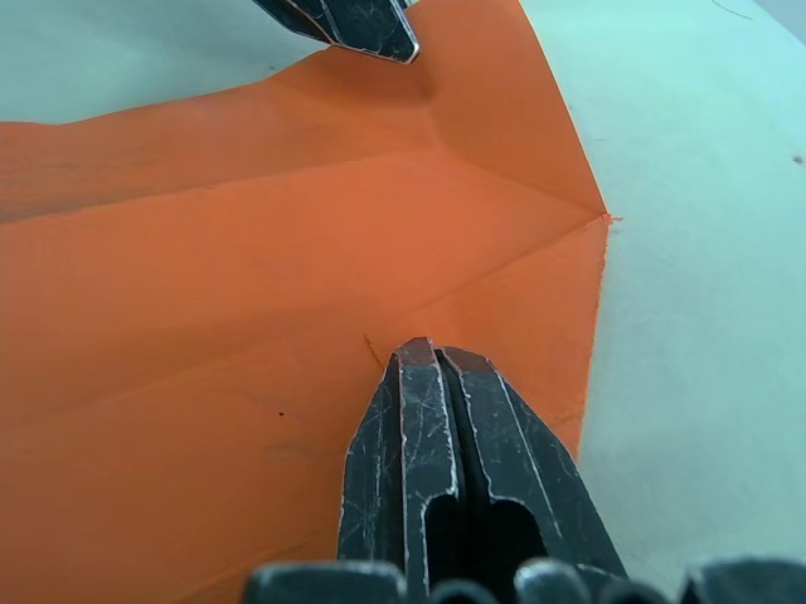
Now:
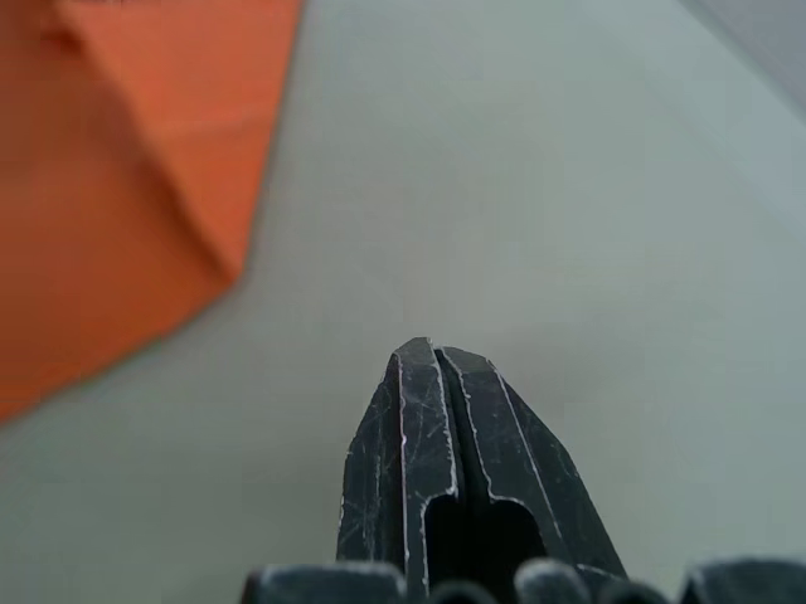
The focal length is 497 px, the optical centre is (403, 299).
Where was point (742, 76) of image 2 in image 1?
out of view
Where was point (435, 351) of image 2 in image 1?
on the gripper
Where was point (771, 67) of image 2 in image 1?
out of view
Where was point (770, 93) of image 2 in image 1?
out of view
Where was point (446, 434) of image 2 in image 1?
on the gripper
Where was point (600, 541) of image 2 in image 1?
on the gripper
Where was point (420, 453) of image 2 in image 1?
on the gripper
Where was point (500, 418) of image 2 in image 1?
on the gripper
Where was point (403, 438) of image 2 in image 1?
on the gripper
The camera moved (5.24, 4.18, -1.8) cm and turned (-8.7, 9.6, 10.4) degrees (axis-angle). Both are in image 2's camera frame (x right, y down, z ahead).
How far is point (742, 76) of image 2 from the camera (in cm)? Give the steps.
In image 1: out of view, so can't triangulate
Estimated depth: about 20.1 cm
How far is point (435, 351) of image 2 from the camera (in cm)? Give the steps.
In image 1: it moves with the camera, so can't triangulate
Estimated depth: about 8.8 cm
